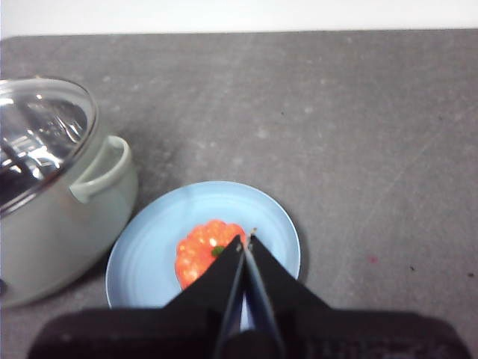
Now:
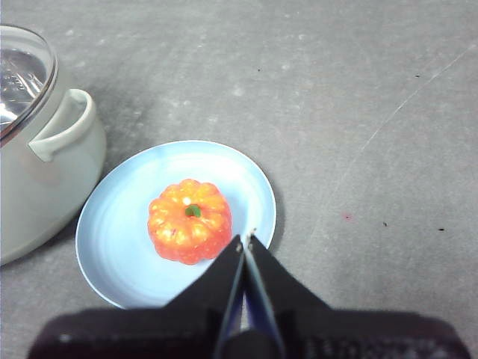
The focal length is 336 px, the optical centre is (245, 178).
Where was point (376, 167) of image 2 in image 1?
[401, 210]
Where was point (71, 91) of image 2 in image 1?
[109, 138]
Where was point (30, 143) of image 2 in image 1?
[70, 187]
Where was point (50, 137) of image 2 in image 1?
[89, 182]
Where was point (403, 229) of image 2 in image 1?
[432, 274]
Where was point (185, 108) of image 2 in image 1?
[212, 149]
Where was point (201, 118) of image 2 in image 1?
[226, 159]
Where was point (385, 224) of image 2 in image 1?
[411, 268]
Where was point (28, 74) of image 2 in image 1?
[70, 121]
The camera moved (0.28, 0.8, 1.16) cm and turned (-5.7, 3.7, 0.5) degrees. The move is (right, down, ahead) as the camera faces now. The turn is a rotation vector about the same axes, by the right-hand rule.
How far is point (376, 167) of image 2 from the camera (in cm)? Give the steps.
In image 1: (401, 210)
Lens distortion: small
Corrected for the turn = (401, 210) rotated by (5.7, -3.7, -0.5) degrees = (375, 175)
Parallax in y = 175 - 167 = 8 px, too small to triangulate
Depth ≈ 38.7 cm
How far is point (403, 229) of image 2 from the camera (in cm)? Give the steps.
In image 1: (432, 274)
Lens distortion: small
Corrected for the turn = (432, 274) rotated by (5.7, -3.7, -0.5) degrees = (401, 235)
Parallax in y = 235 - 229 = 6 px, too small to triangulate
Depth ≈ 33.9 cm
